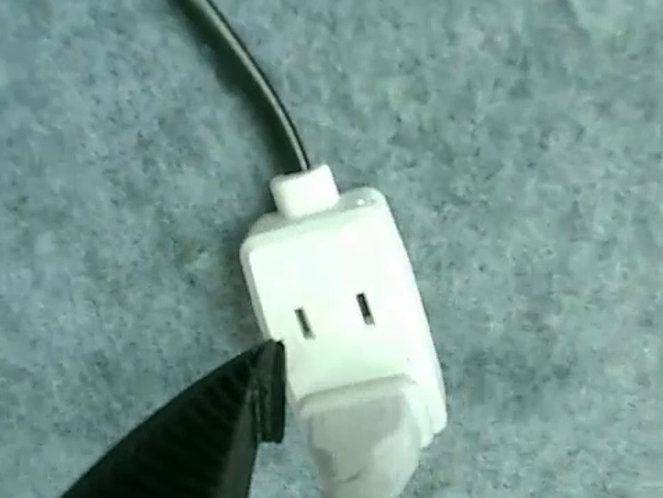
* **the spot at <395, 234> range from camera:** 4.7 inches.
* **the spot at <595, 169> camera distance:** 4.7 inches.
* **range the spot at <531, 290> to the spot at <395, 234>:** 1.3 inches.
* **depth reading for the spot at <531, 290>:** 5.2 inches.
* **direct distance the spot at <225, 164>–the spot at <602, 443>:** 4.1 inches.
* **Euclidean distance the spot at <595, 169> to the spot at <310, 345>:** 2.6 inches.
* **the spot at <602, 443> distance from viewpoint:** 5.7 inches.
